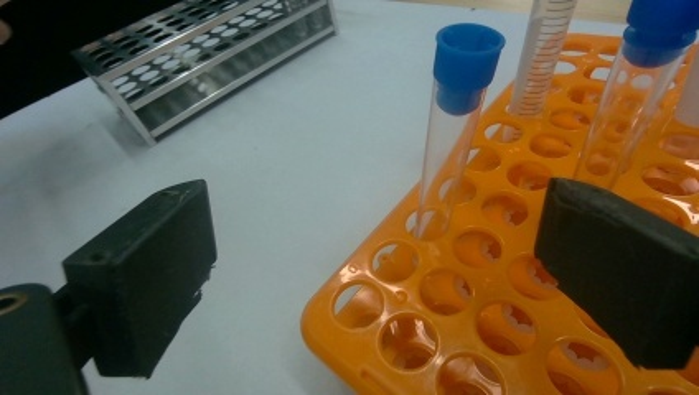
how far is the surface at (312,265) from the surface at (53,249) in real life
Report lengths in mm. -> 206 mm
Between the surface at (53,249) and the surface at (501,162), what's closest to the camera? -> The surface at (501,162)
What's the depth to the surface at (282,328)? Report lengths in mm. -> 184 mm
